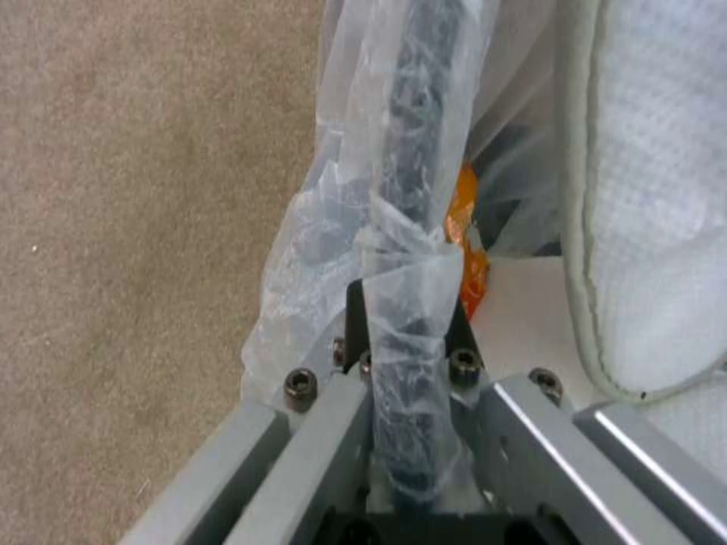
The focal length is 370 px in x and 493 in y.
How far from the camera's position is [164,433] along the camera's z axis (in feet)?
0.994

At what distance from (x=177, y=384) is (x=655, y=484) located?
0.326m

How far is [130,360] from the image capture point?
312 mm

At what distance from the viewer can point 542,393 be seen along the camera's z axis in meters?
0.085

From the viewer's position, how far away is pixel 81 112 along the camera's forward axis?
1.164 feet

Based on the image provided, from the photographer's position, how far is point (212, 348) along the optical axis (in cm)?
32.0

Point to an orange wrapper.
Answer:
(464, 242)

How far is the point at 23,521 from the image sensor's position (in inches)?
11.11

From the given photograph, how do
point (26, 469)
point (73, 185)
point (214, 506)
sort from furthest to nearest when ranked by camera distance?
point (73, 185) → point (26, 469) → point (214, 506)

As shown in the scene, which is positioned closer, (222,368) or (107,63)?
(222,368)

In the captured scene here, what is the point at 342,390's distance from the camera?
0.089 meters

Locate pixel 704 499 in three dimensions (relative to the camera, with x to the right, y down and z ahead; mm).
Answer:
(59, 29, 63)

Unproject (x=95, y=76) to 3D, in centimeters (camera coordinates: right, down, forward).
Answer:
(-26.7, -14.9, 36.3)

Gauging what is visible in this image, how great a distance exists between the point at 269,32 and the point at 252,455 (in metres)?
0.391

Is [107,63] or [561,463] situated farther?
[107,63]

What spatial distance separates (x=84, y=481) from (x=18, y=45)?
32.8 cm

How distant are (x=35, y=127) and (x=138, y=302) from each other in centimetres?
17.1

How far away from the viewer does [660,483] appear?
0.220 feet
